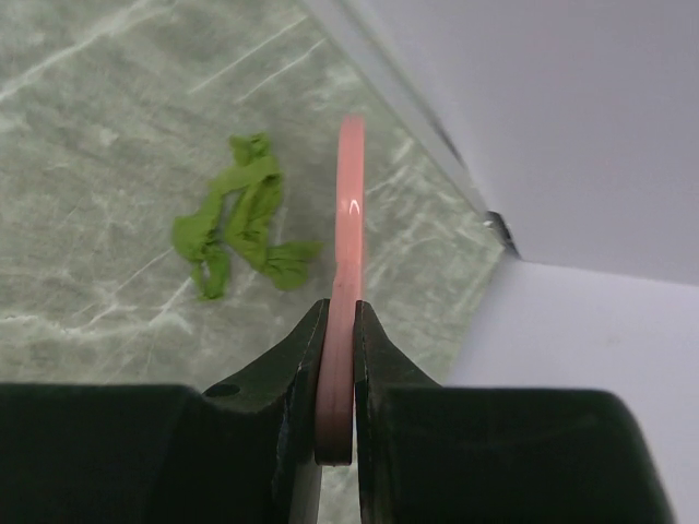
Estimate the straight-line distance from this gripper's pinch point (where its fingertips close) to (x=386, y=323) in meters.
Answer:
0.193

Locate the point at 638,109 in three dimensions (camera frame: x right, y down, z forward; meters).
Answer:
(0.161, -0.086, 0.244)

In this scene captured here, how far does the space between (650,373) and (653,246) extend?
0.331 ft

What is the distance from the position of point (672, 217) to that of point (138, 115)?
0.350 m

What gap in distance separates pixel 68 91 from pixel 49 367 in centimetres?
12.8

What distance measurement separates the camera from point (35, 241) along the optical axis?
0.192 meters

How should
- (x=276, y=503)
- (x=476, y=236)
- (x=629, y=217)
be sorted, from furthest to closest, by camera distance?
(x=476, y=236) → (x=629, y=217) → (x=276, y=503)

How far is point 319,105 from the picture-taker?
0.900ft

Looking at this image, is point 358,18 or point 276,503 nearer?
point 276,503

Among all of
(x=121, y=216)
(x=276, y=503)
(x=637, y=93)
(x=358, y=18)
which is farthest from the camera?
(x=358, y=18)

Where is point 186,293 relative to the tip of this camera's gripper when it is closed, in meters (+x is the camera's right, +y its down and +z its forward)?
(-0.090, 0.000, 0.088)

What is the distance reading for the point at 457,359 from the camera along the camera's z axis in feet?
1.414

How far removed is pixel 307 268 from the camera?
283 mm

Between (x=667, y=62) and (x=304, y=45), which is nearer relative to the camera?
(x=667, y=62)

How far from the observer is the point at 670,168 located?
26.9 centimetres

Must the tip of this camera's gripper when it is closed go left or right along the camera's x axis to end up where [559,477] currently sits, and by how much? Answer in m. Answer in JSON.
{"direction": "right", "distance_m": 0.019}

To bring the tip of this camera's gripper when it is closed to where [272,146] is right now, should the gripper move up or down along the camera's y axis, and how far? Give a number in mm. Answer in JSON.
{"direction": "up", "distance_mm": 86}

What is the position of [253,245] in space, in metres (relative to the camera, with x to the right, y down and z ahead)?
(-0.059, -0.008, 0.244)

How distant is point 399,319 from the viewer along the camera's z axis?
1.135ft

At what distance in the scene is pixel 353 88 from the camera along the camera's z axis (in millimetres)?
289

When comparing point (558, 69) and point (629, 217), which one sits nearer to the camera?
point (558, 69)

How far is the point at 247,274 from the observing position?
25.8 centimetres

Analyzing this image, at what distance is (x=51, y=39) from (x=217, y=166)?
8.9cm

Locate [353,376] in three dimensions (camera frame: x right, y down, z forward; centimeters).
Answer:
(-0.1, 2.3, 8.4)

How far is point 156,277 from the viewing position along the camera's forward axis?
22.6 cm

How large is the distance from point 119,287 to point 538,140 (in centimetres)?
28.6

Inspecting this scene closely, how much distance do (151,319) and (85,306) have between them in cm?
3.2
